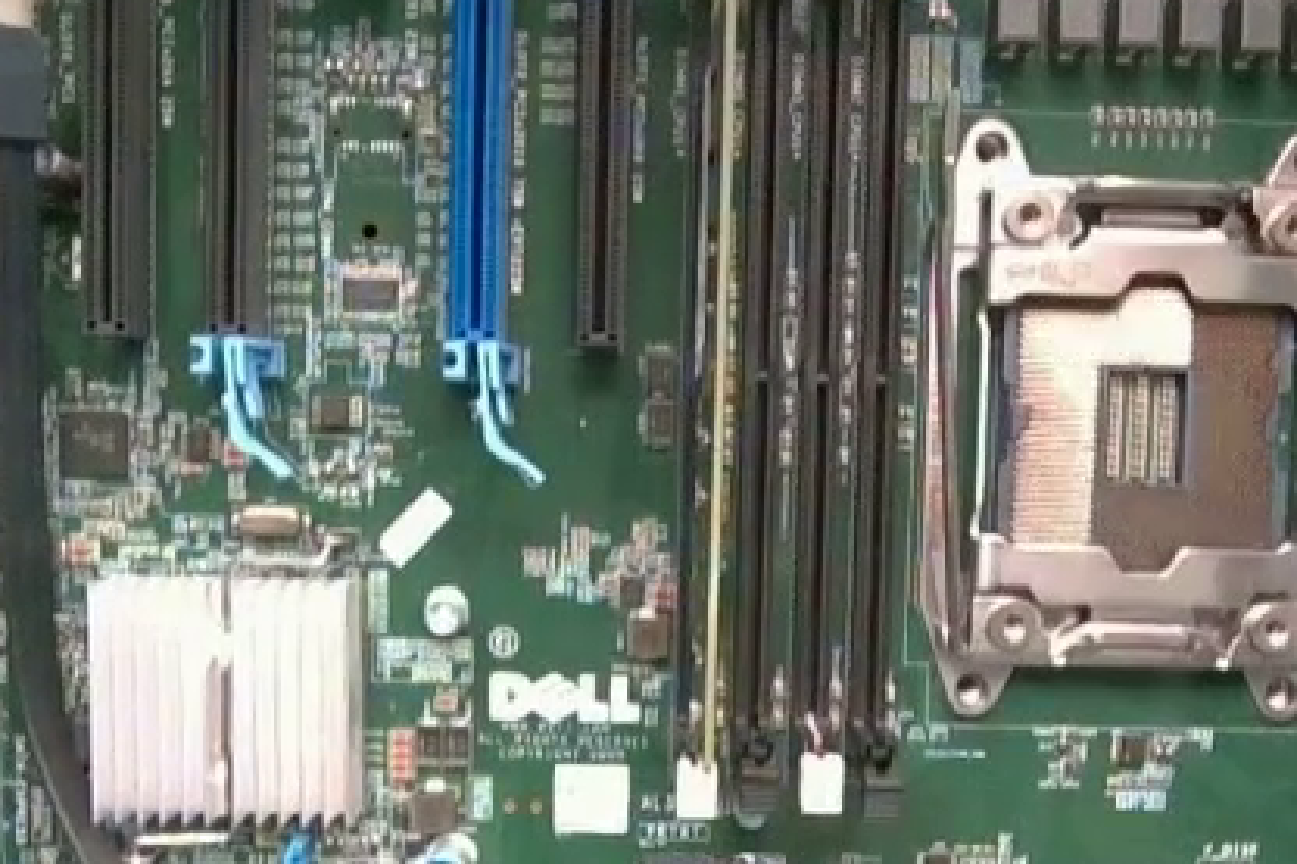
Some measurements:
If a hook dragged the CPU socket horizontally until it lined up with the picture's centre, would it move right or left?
left

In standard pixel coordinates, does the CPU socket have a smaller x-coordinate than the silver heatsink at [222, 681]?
no

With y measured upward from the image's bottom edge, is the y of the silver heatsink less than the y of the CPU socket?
yes

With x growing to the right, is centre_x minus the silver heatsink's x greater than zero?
yes

